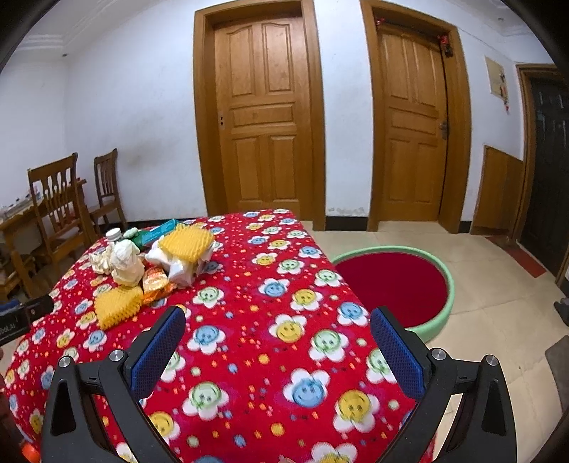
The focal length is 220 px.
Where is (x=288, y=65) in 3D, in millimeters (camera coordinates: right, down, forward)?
(73, -1429, 1333)

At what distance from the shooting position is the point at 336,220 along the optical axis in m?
1.704

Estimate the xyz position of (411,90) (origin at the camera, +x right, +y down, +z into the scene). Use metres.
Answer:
(1.138, -1.323, 1.284)

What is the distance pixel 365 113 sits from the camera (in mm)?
1286

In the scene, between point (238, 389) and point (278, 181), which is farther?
point (278, 181)

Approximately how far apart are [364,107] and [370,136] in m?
0.228

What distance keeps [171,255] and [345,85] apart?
158.4cm

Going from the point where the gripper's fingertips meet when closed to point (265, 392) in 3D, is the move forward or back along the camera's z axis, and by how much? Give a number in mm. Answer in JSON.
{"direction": "forward", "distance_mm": 22}

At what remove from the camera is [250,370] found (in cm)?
17.3

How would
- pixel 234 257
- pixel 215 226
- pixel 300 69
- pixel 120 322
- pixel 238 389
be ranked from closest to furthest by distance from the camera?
pixel 238 389 < pixel 120 322 < pixel 234 257 < pixel 215 226 < pixel 300 69

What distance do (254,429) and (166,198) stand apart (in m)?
2.009

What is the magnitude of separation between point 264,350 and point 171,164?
1855 millimetres

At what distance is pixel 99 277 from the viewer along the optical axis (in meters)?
0.308

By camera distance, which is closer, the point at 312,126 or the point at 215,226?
the point at 215,226

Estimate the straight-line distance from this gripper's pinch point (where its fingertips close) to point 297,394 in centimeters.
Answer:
8.9

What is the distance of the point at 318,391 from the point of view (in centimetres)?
14.8

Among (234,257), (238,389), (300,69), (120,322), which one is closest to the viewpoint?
(238,389)

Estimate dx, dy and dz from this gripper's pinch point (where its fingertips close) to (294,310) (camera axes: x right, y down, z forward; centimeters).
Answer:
(1.6, 3.8, 11.2)

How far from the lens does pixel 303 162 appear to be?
170.5 cm

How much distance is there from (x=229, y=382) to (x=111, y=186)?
7.654 ft

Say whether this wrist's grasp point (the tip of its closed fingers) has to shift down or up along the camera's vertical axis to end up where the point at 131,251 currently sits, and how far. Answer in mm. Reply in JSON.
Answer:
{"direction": "up", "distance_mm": 26}

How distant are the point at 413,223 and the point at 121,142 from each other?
2.899 meters

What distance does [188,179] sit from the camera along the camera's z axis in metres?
1.673

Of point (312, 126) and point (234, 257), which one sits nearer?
point (234, 257)

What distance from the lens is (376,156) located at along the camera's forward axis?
1.431 meters

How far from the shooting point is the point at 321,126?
4.527 feet

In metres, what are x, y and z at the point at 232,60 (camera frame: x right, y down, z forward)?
(-0.397, -1.546, 1.338)
